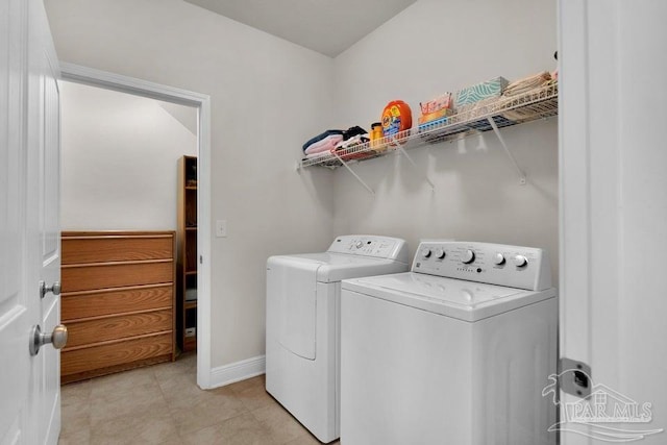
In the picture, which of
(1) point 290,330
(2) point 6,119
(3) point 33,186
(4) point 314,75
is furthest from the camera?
(4) point 314,75

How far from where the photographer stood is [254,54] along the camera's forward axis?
246 centimetres

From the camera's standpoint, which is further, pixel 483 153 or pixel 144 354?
pixel 144 354

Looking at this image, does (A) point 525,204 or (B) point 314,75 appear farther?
(B) point 314,75

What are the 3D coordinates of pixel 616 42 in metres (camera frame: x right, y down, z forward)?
(0.37, -0.23, 0.42)

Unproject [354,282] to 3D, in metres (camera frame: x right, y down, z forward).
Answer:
(0.09, 0.26, 1.42)

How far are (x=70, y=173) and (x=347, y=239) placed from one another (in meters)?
2.48

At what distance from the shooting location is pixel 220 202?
7.46 feet

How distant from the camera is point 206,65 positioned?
2242 mm

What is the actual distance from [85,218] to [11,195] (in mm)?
2723

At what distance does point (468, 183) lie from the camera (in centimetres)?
184

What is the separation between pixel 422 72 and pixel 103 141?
281 centimetres

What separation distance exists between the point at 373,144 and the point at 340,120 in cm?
85

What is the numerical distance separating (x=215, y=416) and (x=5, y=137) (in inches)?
72.3

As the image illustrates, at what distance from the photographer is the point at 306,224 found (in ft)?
8.84

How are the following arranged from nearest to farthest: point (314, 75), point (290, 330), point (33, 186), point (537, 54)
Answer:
1. point (33, 186)
2. point (537, 54)
3. point (290, 330)
4. point (314, 75)

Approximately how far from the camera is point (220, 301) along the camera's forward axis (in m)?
2.27

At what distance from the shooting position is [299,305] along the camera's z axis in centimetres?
179

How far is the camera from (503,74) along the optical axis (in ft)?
5.47

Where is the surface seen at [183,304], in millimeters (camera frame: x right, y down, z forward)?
(-1354, 745, 2949)

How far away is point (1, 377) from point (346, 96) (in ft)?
8.63

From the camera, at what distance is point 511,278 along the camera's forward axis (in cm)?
132

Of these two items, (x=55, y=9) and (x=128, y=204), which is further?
(x=128, y=204)
